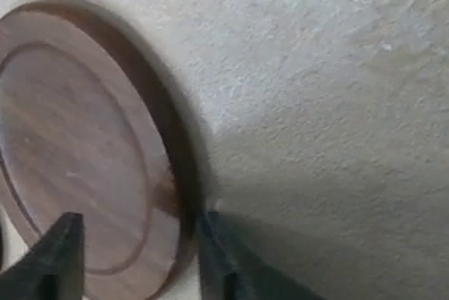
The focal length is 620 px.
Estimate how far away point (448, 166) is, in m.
0.106
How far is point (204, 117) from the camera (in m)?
0.141
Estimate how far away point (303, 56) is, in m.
0.118
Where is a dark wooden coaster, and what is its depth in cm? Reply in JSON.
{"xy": [82, 133], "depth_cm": 16.5}
